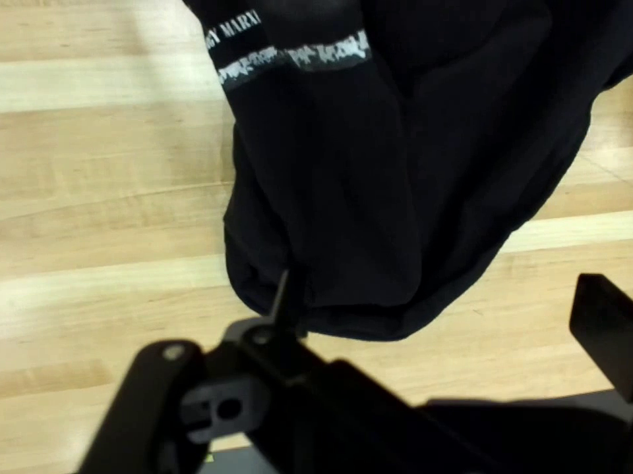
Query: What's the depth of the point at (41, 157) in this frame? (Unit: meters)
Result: 0.295 meters.
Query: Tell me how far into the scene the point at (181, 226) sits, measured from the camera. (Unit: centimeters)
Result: 32.2 centimeters.
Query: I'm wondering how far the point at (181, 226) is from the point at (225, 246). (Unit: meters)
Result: 0.031 meters.
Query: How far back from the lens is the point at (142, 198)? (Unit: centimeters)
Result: 31.1 centimeters.
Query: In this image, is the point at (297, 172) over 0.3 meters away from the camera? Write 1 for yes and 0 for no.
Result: 0
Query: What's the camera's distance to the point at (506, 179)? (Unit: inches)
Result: 10.6 inches.
